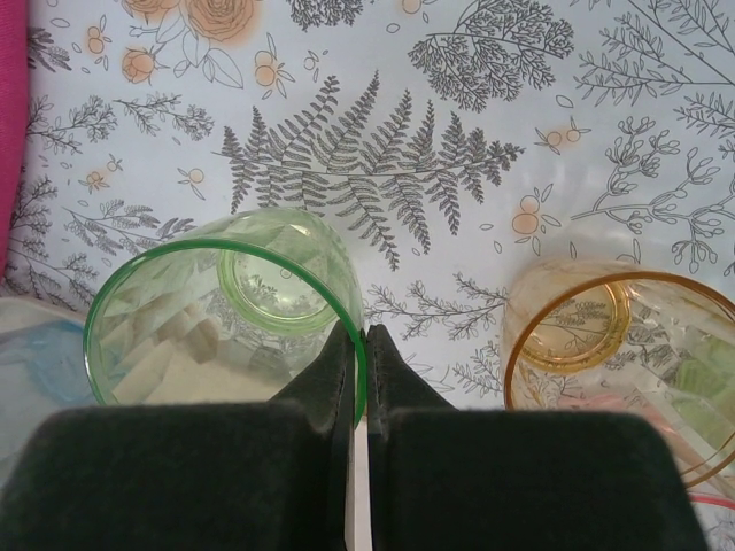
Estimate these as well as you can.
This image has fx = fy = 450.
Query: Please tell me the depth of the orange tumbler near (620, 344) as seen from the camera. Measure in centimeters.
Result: 23.5 centimeters
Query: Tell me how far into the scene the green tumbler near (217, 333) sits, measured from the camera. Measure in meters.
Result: 0.187 meters
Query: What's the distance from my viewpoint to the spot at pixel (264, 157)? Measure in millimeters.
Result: 244 millimeters
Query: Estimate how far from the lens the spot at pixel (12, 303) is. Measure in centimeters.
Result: 27.7 centimeters
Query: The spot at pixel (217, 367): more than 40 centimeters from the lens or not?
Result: no
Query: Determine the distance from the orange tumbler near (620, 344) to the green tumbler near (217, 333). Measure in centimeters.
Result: 20.0 centimeters
